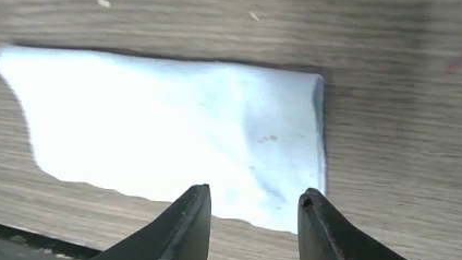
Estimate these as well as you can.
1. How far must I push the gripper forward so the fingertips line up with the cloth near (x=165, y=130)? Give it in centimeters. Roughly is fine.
4 cm.
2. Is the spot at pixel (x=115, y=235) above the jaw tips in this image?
No.
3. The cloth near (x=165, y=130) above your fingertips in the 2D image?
Yes.
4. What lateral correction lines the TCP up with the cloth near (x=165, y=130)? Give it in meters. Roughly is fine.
Left: 0.04 m.
